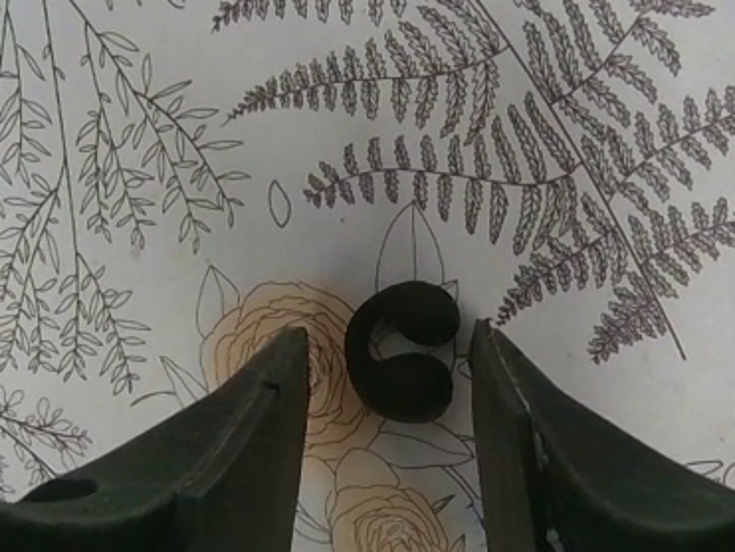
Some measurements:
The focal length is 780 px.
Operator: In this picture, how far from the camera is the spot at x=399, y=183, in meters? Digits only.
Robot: 0.150
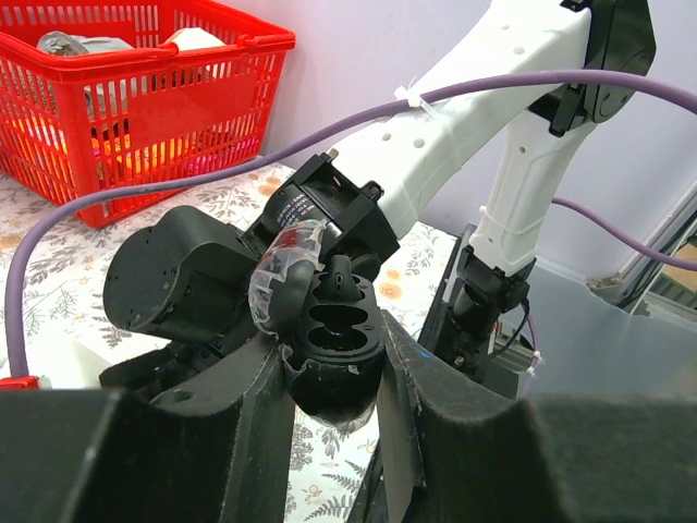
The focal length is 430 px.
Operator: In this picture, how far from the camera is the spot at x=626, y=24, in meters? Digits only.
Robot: 0.269
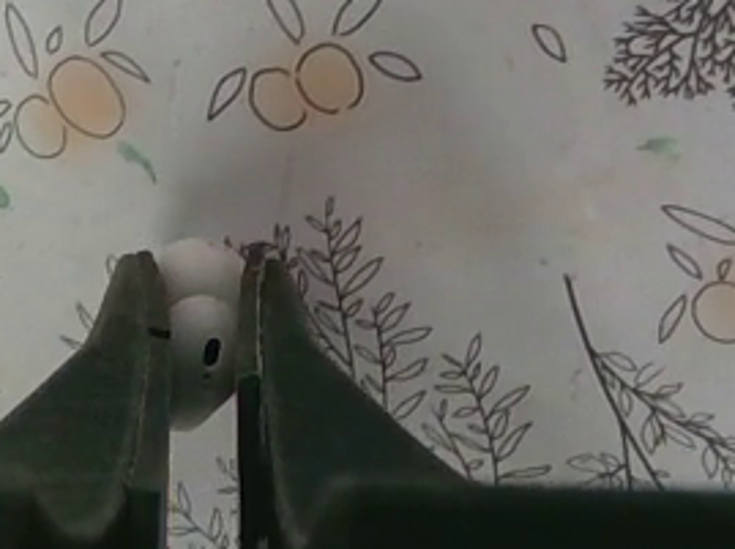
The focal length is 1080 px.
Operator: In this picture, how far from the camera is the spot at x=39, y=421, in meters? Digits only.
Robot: 0.088
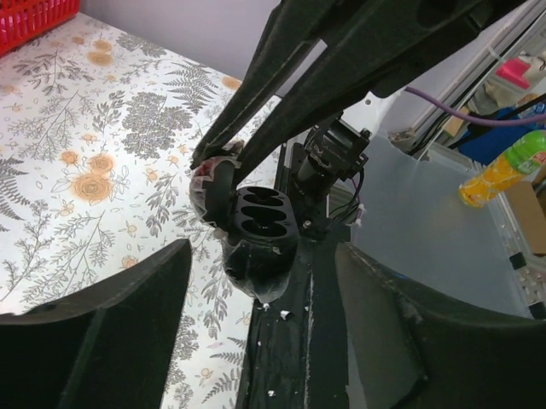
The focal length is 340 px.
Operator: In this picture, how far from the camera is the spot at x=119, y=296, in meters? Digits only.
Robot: 0.083
